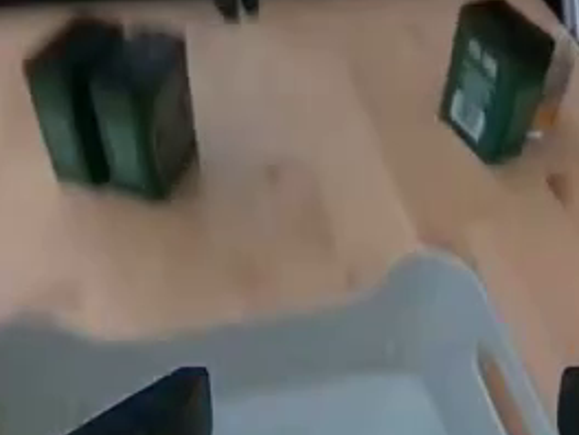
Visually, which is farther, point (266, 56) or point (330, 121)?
point (266, 56)

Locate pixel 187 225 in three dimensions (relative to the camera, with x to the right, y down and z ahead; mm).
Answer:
(-57, 5, 408)

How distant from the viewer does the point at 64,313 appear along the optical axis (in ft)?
1.190

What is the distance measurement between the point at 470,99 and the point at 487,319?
0.209 meters

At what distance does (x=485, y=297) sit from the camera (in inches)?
10.63

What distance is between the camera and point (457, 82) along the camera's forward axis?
17.79 inches

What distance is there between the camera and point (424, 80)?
1.682 feet

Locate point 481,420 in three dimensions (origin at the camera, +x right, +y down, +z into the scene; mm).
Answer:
(77, 82, 278)

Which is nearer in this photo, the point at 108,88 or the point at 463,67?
the point at 108,88

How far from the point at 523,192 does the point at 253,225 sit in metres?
0.165

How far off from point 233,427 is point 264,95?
0.830ft

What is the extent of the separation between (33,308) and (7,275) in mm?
29

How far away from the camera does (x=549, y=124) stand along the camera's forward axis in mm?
466

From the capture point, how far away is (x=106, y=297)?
0.370m

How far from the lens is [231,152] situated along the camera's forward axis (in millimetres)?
455

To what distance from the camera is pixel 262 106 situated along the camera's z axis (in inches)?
19.24

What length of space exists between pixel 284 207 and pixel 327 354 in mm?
124

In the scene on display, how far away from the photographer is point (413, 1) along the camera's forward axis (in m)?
0.590

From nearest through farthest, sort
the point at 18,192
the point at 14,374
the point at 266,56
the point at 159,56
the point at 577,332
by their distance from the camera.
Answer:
1. the point at 14,374
2. the point at 577,332
3. the point at 159,56
4. the point at 18,192
5. the point at 266,56

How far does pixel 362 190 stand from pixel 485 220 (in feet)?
0.245

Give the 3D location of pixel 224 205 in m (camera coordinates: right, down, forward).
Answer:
(-0.037, -0.006, 0.420)

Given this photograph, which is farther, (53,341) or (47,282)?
(47,282)

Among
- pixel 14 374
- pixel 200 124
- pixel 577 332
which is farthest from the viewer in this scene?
pixel 200 124
